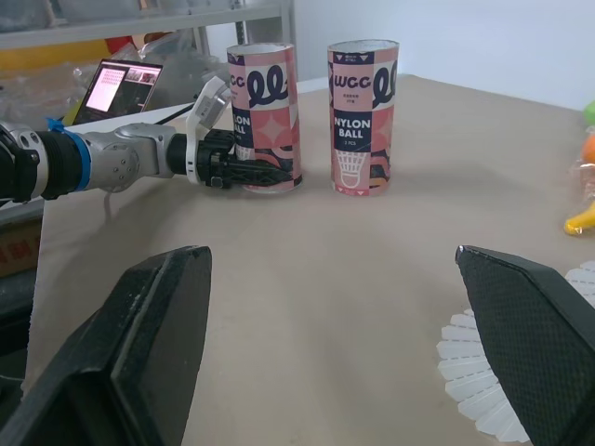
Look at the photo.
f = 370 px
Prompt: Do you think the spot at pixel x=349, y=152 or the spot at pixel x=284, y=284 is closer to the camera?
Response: the spot at pixel x=284, y=284

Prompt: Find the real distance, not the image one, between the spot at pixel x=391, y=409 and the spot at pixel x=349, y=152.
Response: 24.6 cm

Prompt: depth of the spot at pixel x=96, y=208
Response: 39.1 cm

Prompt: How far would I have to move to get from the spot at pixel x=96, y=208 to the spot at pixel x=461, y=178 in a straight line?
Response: 40.4 cm

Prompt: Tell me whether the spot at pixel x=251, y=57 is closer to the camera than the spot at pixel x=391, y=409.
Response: no

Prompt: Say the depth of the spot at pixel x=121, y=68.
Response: 88.2 cm

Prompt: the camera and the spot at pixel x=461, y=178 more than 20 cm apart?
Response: yes

